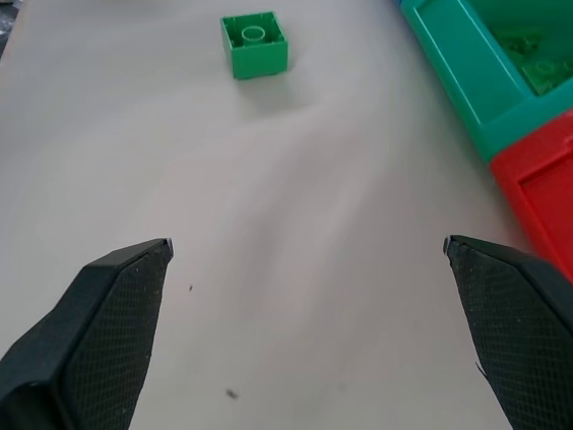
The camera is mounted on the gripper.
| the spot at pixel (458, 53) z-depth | 0.207 metres |
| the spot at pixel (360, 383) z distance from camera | 0.147 metres |
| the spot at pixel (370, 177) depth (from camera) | 0.201 metres |
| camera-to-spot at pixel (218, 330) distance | 0.156 metres |
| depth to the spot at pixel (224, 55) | 0.257 metres |
